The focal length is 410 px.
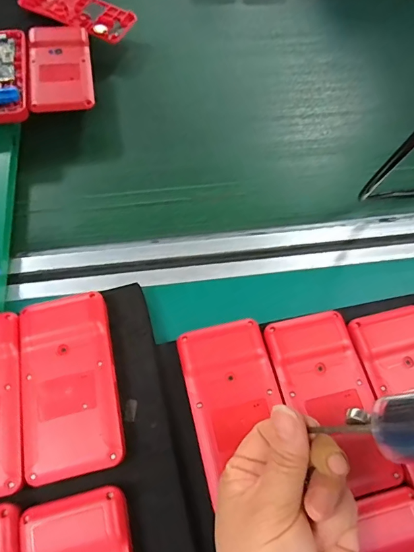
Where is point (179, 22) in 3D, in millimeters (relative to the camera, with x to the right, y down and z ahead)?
(-36, -326, 521)

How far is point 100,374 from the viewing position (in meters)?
0.29

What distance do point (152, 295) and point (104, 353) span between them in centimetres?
6.7

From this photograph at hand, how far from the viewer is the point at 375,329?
0.31m

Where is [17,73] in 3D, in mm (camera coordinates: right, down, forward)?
(-188, -202, 405)

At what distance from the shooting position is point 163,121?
452 mm

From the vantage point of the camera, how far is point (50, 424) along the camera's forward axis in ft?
0.90

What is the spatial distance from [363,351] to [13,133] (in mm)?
369

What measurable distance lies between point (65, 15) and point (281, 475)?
1.655ft

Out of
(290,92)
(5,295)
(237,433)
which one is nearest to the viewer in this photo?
(237,433)

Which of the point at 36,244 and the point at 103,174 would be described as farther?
the point at 103,174

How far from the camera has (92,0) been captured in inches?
18.82

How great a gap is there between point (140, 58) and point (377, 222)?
1.078ft

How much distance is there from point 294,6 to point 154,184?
36.5 centimetres

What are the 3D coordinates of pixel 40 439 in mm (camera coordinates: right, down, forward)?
(-107, 105, 271)

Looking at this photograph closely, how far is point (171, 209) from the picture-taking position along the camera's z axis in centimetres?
38.9

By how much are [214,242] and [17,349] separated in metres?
0.18

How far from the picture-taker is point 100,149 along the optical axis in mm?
416

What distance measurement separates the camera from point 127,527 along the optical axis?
0.837 ft

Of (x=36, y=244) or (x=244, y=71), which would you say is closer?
(x=36, y=244)

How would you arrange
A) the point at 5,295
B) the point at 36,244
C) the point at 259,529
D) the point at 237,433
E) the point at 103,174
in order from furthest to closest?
the point at 103,174 > the point at 36,244 > the point at 5,295 > the point at 237,433 > the point at 259,529

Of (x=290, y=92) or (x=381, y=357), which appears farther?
(x=290, y=92)

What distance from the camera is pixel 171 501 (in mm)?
265
